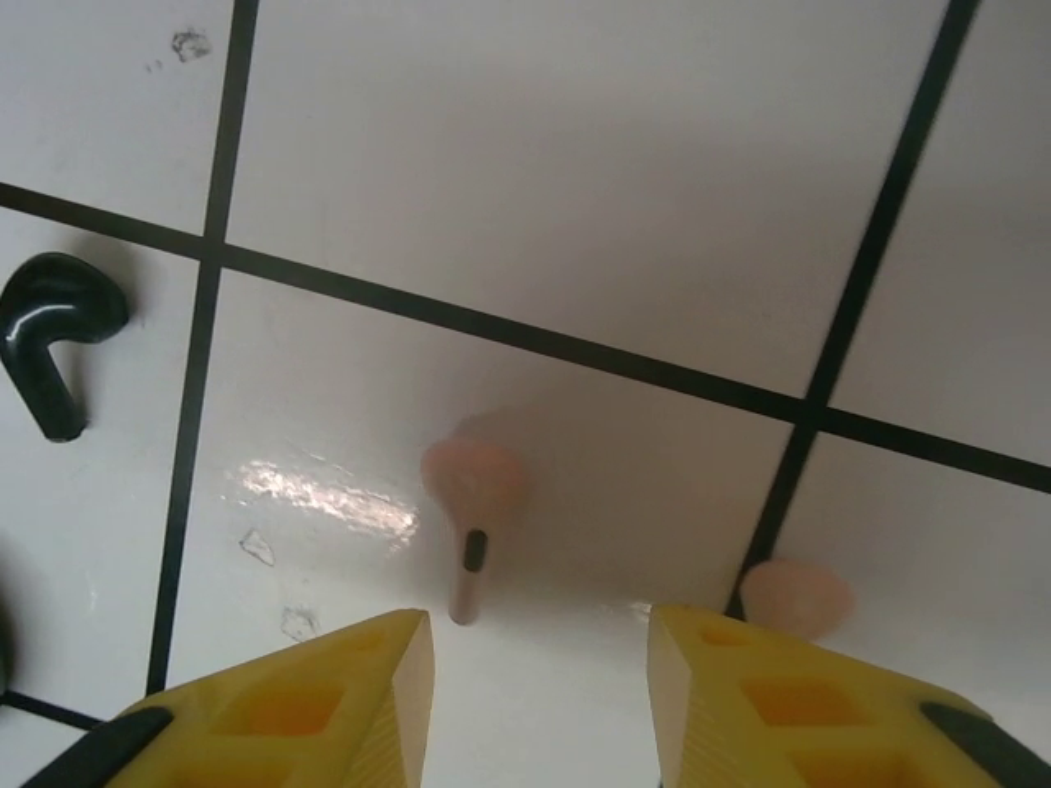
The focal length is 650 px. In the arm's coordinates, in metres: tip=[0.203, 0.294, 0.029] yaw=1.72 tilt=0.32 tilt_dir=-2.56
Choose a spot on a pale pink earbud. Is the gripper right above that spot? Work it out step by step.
Pale pink earbud: pixel (472, 488)
Where the gripper would land: (553, 582)
Offset right in the image ≈ -0.011 m
Offset up in the image ≈ 0.019 m
Image right, in the arm's axes = (cos(yaw), sin(yaw)) = (cos(1.72), sin(1.72)) = (-0.149, 0.989)
Image up, in the arm's axes = (-sin(yaw), cos(yaw)) = (-0.989, -0.149)
Move = offset right × image right + offset up × image up = -0.011 × (-0.149, 0.989) + 0.019 × (-0.989, -0.149) = (-0.017, -0.014) m
Goal = tip + move = (0.203, 0.294) + (-0.017, -0.014) = (0.186, 0.280) m
Length of the move = √((-0.017)² + (-0.014)²) = 0.022 m
Lined up (within 0.02 m)? 0.022 ≥ 0.02, so no
